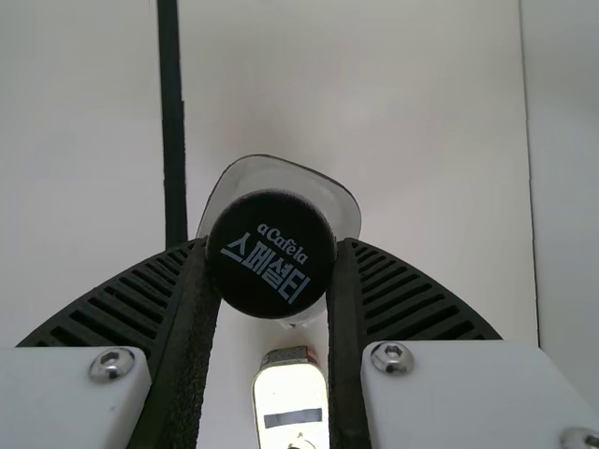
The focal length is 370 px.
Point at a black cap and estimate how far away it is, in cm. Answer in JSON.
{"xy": [271, 250], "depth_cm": 10.5}
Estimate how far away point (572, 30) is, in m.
0.273
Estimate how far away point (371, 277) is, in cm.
9.8
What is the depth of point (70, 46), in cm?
31.6
